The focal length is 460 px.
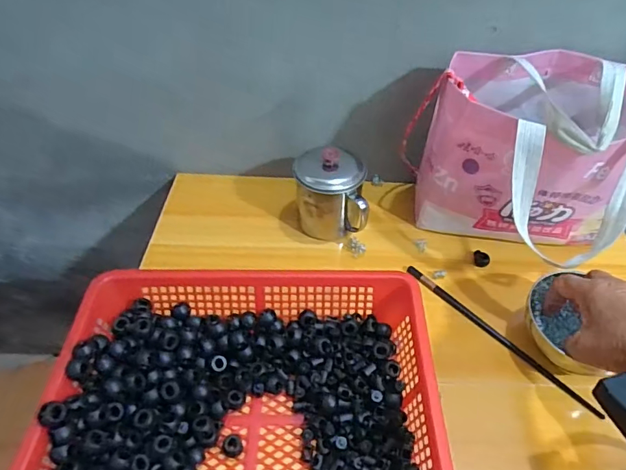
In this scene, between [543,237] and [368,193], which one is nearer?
[543,237]

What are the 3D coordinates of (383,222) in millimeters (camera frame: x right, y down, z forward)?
(90, -15, 587)

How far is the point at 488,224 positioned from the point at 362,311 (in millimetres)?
194

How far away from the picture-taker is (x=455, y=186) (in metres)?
0.511

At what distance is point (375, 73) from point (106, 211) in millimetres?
457

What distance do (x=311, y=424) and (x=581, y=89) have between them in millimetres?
473

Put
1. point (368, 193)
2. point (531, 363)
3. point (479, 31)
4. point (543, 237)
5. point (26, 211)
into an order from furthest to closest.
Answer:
1. point (26, 211)
2. point (368, 193)
3. point (543, 237)
4. point (479, 31)
5. point (531, 363)

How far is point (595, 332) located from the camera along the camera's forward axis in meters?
0.369

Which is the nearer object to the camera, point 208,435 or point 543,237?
point 208,435

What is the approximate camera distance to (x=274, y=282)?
1.465 ft

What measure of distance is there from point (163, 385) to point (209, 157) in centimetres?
34.7

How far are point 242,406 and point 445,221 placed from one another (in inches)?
12.34

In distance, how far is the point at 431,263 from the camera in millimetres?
543

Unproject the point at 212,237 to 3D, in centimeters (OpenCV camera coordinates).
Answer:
(-12.5, 0.3, 58.8)

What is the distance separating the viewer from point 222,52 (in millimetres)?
543

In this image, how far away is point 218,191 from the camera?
0.638m

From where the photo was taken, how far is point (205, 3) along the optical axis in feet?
1.657

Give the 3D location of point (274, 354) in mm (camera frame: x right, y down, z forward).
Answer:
(-35, 111, 433)

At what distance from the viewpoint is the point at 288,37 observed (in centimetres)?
52.8

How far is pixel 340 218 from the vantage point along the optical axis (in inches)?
21.70

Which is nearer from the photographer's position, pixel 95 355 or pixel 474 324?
pixel 95 355

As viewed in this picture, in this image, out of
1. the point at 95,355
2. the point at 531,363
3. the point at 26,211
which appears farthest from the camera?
the point at 26,211

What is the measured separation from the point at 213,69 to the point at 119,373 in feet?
1.174
